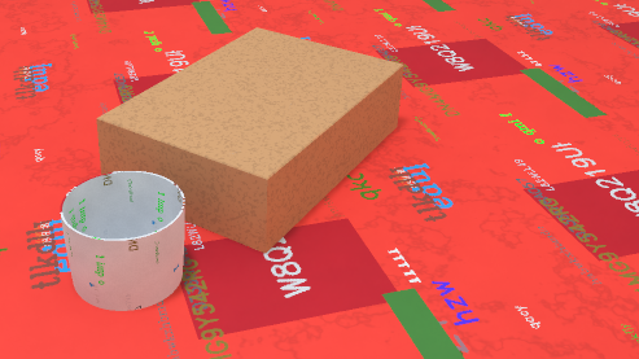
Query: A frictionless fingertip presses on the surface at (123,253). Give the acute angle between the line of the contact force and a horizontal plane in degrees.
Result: 2
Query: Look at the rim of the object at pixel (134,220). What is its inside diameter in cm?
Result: 6.5
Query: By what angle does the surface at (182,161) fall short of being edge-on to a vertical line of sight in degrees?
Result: 0
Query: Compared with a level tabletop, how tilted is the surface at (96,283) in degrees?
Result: 86
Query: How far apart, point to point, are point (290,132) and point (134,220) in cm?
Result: 10.9
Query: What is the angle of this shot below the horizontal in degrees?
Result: 32
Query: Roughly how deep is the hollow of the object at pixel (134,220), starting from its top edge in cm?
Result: 4.5
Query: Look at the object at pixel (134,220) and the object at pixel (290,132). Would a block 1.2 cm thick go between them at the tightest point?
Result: Yes.
